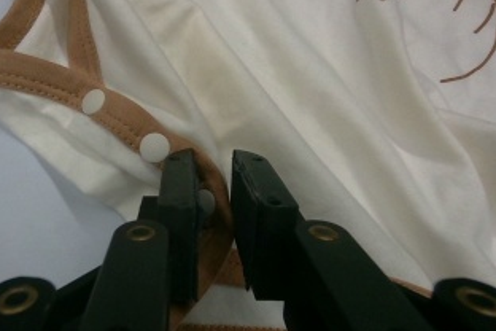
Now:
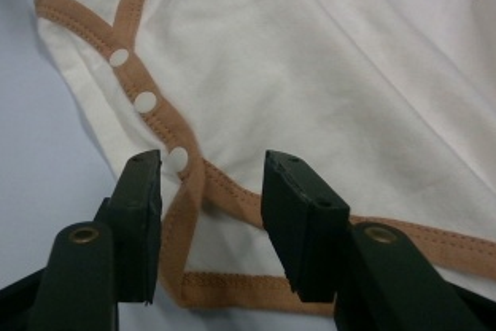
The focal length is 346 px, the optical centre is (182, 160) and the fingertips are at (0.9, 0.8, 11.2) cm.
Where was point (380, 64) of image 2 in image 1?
[266, 83]
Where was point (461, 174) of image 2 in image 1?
[346, 204]
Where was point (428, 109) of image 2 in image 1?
[314, 131]
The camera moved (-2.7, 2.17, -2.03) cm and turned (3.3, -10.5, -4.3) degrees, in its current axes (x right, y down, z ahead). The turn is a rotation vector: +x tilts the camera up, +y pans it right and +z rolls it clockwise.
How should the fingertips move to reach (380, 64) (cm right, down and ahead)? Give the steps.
In image 1: (266, 83)
Lens distortion: small
Corrected for the turn = (266, 83) rotated by (-3.3, 10.5, 4.3) degrees = (341, 109)
Parallax in y = 109 - 64 = 45 px
Pixels from centre = 109 - 160 = -51 px
Depth = (focal length * move down - pixels from centre * move ahead) / parallax = (346 * 2.17 - (-51) * (-2.03)) / 45 = (750.82 - 103.53) / 45 = 647.29 / 45 = 14.4 cm
Right of the camera = (x - centre x) * depth / focal length = (380 - 182) * 14.4 / 346 = 8.2 cm
Down from the camera = (y - centre y) * depth / focal length = (64 - 160) * 14.4 / 346 = -4.0 cm
Offset = (right, down, depth) - fingertips = (8.2, -4.0, 14.4) - (0.9, 0.8, 11.2) = (7.3, -4.8, 3.2) cm
Would the fingertips close on that exact spot? no
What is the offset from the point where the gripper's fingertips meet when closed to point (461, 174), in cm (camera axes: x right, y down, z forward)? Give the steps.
In image 1: (346, 204)
Lens distortion: small
Corrected for the turn = (346, 204) rotated by (-3.3, 10.5, 4.3) degrees = (429, 247)
Parallax in y = 247 - 174 = 73 px
Pixels from centre = 247 - 160 = 87 px
Depth = (focal length * move down - pixels from centre * move ahead) / parallax = (346 * 2.17 - 87 * (-2.03)) / 73 = (750.82 - (-176.61)) / 73 = 927.43 / 73 = 12.7 cm
Right of the camera ≈ 10.4 cm
Down from the camera ≈ 0.5 cm
Offset = (right, down, depth) - fingertips = (10.4, 0.5, 12.7) - (0.9, 0.8, 11.2) = (9.5, -0.3, 1.5) cm
Would the fingertips close on that exact spot? no
